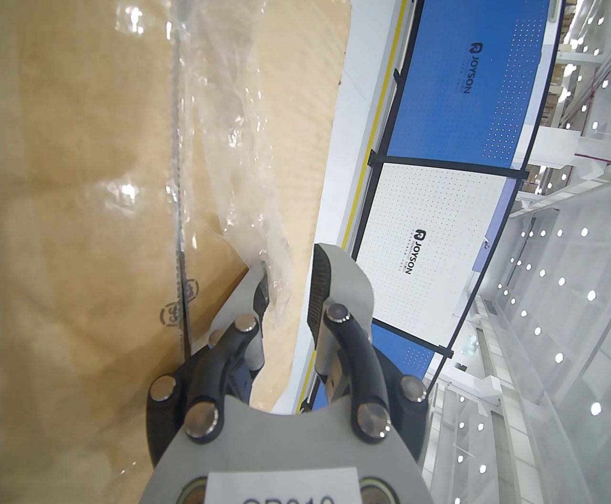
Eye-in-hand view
The point at <334, 154> is at a depth of 1.67 m.
From where the picture was taken, the point at <360, 140> is about 1.90 m away.
Relative to the camera, the point at <425, 325> sits at a depth of 2.05 m.
Measured in 3D, the distance from the point at <524, 152> to the point at <334, 154> is 1.38 m.
The point at <360, 140> lies at a distance from the point at <342, 211> of about 0.62 m.
The point at <524, 152> has a depth from the camera of 1.52 m.
The estimated distance from the point at <402, 265> to the point at <388, 295> is 0.32 m.
